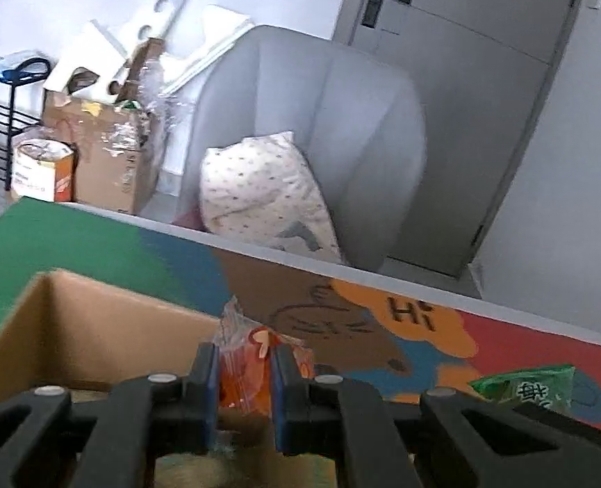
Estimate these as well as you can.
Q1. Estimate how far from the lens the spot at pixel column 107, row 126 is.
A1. 1651 mm

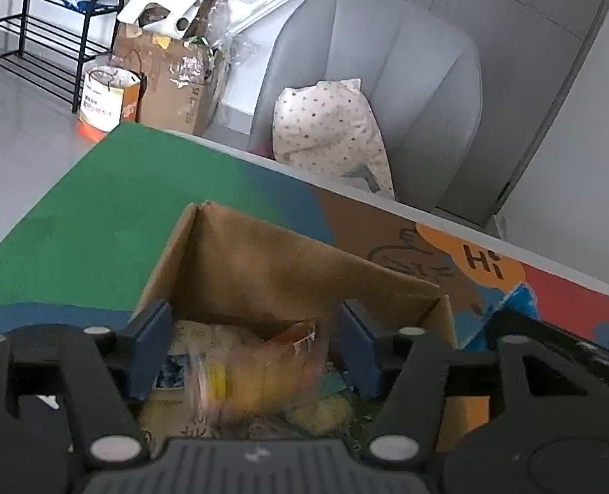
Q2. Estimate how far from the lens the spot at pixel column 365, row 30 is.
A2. 954 mm

